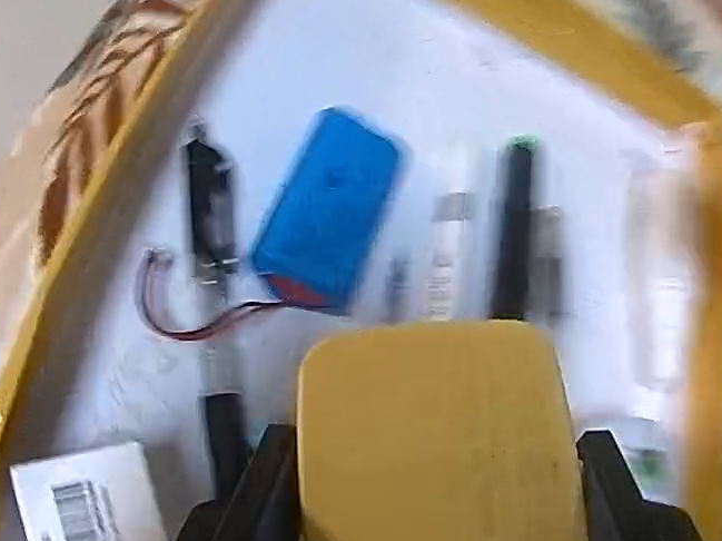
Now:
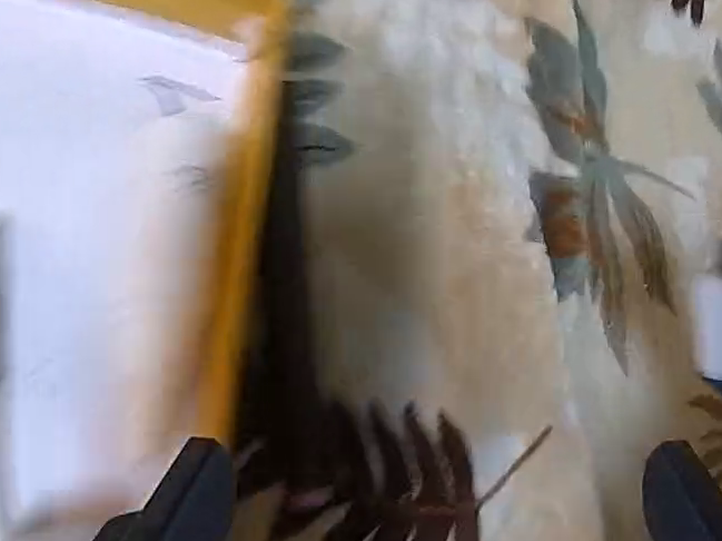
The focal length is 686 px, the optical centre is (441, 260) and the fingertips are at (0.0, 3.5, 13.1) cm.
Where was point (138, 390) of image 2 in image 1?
[653, 343]
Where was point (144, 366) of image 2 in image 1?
[659, 330]
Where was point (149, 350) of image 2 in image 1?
[662, 321]
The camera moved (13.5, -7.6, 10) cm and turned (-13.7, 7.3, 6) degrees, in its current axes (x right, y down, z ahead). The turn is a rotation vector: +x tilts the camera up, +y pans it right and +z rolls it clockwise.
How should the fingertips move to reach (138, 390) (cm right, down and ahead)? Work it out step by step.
Same point in image 1: (653, 343)
Lens distortion: too large to triangulate
Depth ~ 17.7 cm
Right of the camera ~ -8.5 cm
Down from the camera ~ 3.6 cm
Offset = (right, down, depth) - fingertips = (-8.5, 3.6, 17.7) - (0.0, 3.5, 13.1) = (-8.5, 0.1, 4.6) cm
Between the fingers? no
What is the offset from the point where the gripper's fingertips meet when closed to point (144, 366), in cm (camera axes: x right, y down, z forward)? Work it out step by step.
Same point in image 1: (659, 330)
Lens distortion: too large to triangulate
Depth ~ 17.5 cm
Right of the camera ~ -8.2 cm
Down from the camera ~ 2.9 cm
Offset = (right, down, depth) - fingertips = (-8.2, 2.9, 17.5) - (0.0, 3.5, 13.1) = (-8.2, -0.6, 4.4) cm
Between the fingers? no
